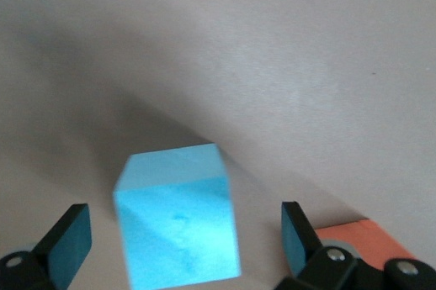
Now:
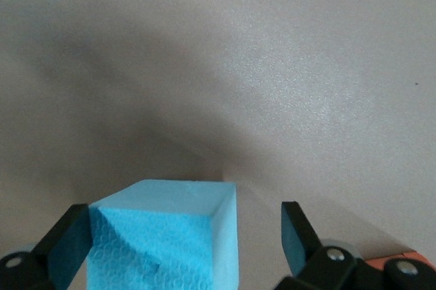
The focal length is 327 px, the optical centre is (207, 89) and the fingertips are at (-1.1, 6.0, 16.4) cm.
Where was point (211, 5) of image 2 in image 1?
out of view
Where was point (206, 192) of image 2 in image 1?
[201, 156]
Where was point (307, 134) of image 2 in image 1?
[280, 116]
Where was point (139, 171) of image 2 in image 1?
[125, 146]
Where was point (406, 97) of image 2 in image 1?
[364, 84]
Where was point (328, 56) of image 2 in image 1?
[299, 47]
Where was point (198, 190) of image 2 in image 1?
[192, 156]
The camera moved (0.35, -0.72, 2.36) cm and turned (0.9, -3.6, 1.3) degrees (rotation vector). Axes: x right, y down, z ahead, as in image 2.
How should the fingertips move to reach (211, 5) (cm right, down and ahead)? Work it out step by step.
In image 1: out of view, so can't triangulate
Depth ≈ 19.1 cm
Right of the camera = (x − centre x) × depth / focal length = (211 − 207) × 19.1 / 327 = 0.2 cm
Down from the camera = (y − centre y) × depth / focal length = (5 − 89) × 19.1 / 327 = -4.9 cm
Offset = (right, down, depth) − fingertips = (0.2, -4.9, 19.1) − (-1.1, 6.0, 16.4) = (1.3, -10.9, 2.7) cm
Would the fingertips close on that exact spot? no
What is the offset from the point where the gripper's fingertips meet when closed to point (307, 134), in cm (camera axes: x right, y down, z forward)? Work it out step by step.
In image 1: (280, 116)
Lens distortion: small, but there's too little parallax to triangulate reliably
Depth ≈ 20.0 cm
Right of the camera = (x − centre x) × depth / focal length = (307 − 207) × 20.0 / 327 = 6.1 cm
Down from the camera = (y − centre y) × depth / focal length = (134 − 89) × 20.0 / 327 = 2.8 cm
Offset = (right, down, depth) − fingertips = (6.1, 2.8, 20.0) − (-1.1, 6.0, 16.4) = (7.2, -3.2, 3.6) cm
Would the fingertips close on that exact spot? no
